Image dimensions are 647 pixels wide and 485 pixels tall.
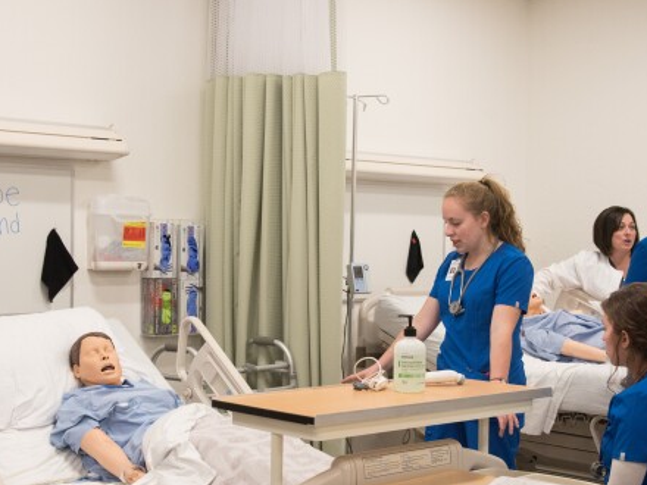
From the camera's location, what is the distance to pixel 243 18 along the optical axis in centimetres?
453

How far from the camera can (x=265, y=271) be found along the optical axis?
4424 mm

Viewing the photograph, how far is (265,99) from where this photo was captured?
14.5 ft

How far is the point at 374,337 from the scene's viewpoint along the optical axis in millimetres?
5142

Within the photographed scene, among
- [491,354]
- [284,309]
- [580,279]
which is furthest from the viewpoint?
[580,279]

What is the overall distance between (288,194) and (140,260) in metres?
0.69

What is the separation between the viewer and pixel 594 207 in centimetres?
609

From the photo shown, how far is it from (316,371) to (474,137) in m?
2.28

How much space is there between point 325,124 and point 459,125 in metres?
1.93

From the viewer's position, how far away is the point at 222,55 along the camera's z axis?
464 cm

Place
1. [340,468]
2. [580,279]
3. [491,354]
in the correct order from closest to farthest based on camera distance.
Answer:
[340,468]
[491,354]
[580,279]

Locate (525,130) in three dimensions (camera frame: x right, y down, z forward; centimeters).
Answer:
(121, -67, 645)

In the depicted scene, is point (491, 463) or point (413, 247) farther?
point (413, 247)

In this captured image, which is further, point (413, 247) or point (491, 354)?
point (413, 247)

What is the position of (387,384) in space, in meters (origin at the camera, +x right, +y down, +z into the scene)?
(0.15, 0.34, 2.51)

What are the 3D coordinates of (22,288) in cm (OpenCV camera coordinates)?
(-117, 18, 413)

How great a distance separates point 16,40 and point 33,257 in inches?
33.0

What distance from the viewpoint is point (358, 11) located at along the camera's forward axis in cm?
545

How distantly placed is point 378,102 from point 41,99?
75.2 inches

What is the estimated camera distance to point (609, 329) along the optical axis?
268 cm

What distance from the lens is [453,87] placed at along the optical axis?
5970 millimetres

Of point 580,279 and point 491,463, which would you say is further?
point 580,279

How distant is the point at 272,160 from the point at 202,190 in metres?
0.48
